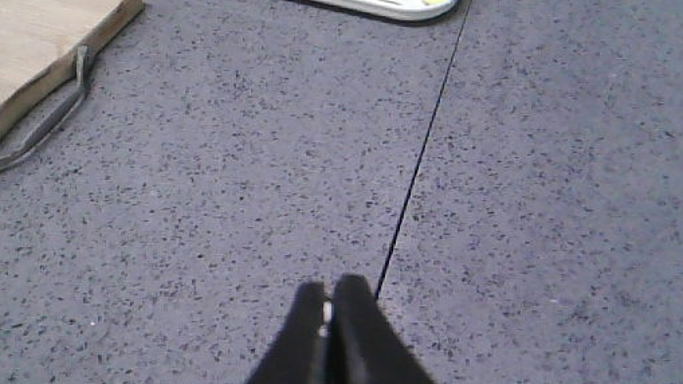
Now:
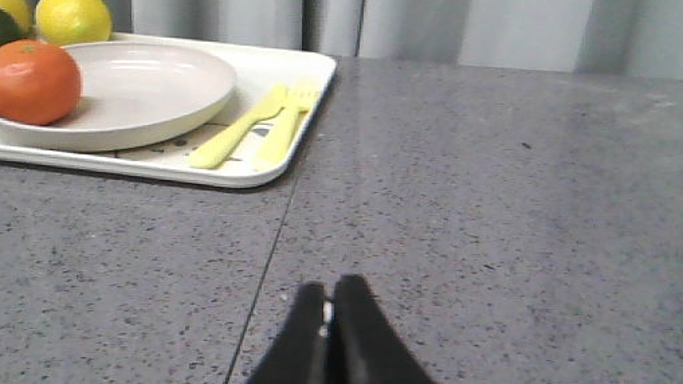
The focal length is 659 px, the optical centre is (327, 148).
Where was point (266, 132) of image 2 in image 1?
out of view
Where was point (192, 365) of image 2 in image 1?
[368, 204]
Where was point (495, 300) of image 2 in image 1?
[672, 171]
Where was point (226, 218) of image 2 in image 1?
[394, 53]
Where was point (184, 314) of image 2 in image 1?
[358, 153]
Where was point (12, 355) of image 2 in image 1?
[212, 174]
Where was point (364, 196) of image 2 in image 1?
[538, 39]
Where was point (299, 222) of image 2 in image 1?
[468, 64]
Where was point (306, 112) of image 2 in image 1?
out of view
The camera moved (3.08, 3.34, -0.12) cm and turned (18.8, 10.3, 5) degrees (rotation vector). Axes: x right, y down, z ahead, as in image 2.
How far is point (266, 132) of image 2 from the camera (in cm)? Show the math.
Same point in image 1: out of view, so can't triangulate
Depth ~ 51.8 cm
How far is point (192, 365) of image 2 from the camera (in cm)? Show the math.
Same point in image 1: (368, 204)
Lens distortion: small
With the camera's turn undone = (368, 204) rotated by (-18.8, -10.3, -5) degrees = (262, 439)
Shift in y = 439 - 365 = 74 px
Pixels from centre = 439 - 148 = 291 px
Depth = (focal length * move down - pixels from centre * move ahead) / shift = (659 * 3.34 - 291 * (-0.12)) / 74 = (2201.06 - (-34.92)) / 74 = 2235.98 / 74 = 30.2 cm
